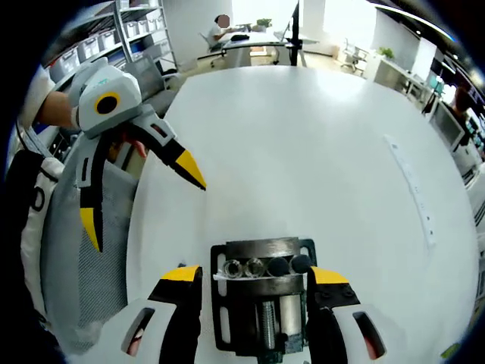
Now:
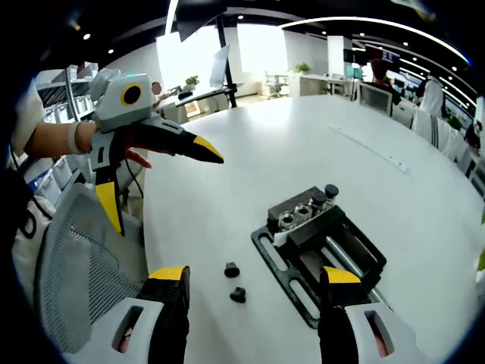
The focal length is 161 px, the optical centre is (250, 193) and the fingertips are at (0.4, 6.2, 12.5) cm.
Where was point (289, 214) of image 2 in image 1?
[239, 263]
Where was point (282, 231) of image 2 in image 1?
[223, 275]
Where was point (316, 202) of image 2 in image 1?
[271, 271]
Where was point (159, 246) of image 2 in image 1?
[145, 217]
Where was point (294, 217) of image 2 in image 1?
[242, 268]
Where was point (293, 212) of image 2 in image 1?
[244, 263]
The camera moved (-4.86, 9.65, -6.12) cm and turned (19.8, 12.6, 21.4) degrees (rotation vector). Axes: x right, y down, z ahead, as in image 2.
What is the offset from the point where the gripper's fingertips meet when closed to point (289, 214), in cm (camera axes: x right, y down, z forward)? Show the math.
In image 1: (239, 263)
Lens distortion: small
Without the rotation = (239, 263) rotated by (-19.8, -12.6, -21.4) degrees = (242, 353)
Shift in y = 353 - 214 = 139 px
Pixels from centre = 353 - 193 = 160 px
Depth = (focal length * move down - pixels from centre * move ahead) / shift = (161 * 9.65 - 160 * (-6.12)) / 139 = (1553.65 - (-979.2)) / 139 = 2532.85 / 139 = 18.2 cm
Right of the camera: about 4.6 cm
Down from the camera: about 2.4 cm
From the fingertips = (right, down, depth) - fingertips = (4.6, 2.4, 18.2) - (0.4, 6.2, 12.5) = (4.2, -3.8, 5.7) cm
Between the fingers? no
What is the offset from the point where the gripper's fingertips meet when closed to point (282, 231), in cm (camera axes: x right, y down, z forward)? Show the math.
In image 1: (223, 275)
Lens distortion: small
Without the rotation = (223, 275) rotated by (-19.8, -12.6, -21.4) degrees = (228, 385)
Shift in y = 385 - 231 = 154 px
Pixels from centre = 385 - 193 = 192 px
Depth = (focal length * move down - pixels from centre * move ahead) / shift = (161 * 9.65 - 192 * (-6.12)) / 154 = (1553.65 - (-1175.04)) / 154 = 2728.69 / 154 = 17.7 cm
Right of the camera = (x - centre x) * depth / focal length = (282 - 250) * 17.7 / 161 = 3.5 cm
Down from the camera = (y - centre y) * depth / focal length = (231 - 193) * 17.7 / 161 = 4.2 cm
From the fingertips = (right, down, depth) - fingertips = (3.5, 4.2, 17.7) - (0.4, 6.2, 12.5) = (3.1, -2.0, 5.2) cm
Between the fingers? no
